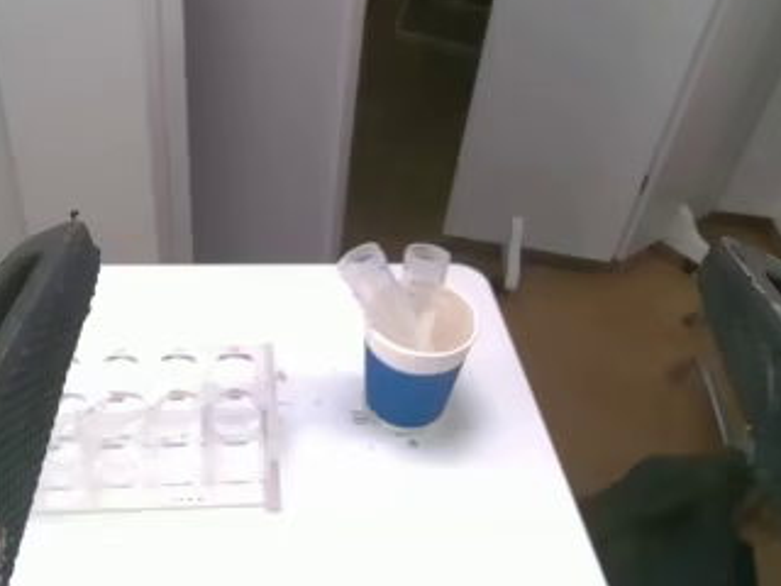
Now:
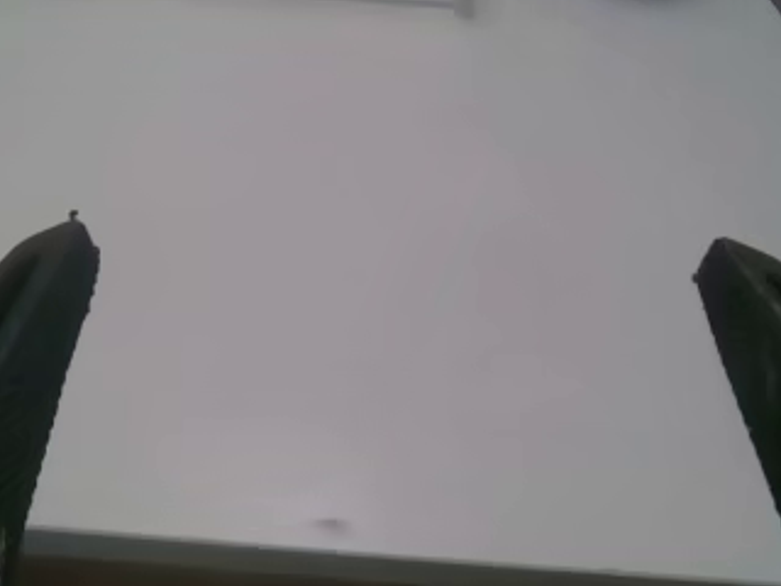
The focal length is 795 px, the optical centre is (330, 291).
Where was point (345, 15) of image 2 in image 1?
[162, 525]
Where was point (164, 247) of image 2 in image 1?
out of view
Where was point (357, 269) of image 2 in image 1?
out of view
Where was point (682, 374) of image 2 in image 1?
out of view
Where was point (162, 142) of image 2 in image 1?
out of view
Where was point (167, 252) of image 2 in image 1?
out of view
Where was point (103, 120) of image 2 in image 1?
out of view
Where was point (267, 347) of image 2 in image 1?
out of view
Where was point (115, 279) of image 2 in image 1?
out of view
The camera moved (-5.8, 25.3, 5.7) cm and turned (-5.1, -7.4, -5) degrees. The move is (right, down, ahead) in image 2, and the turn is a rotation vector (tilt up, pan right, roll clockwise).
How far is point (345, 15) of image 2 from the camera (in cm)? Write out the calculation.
Match in image 1: (162, 525)
Lens distortion: small
Corrected for the turn = (162, 525) rotated by (5.1, 7.4, 5) degrees = (253, 436)
Disparity in y = 436 − 15 = 421 px
Pixels from centre = 436 − 291 = 145 px
Depth = (focal length × move down − pixels from centre × move ahead) / disparity = (795 × 25.3 − 145 × 5.7) / 421 = (20113.5 − 826.5) / 421 = 19287 / 421 = 45.8 cm
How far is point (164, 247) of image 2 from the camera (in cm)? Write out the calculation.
Match in image 1: out of view, so can't triangulate
Depth ≈ 32.2 cm
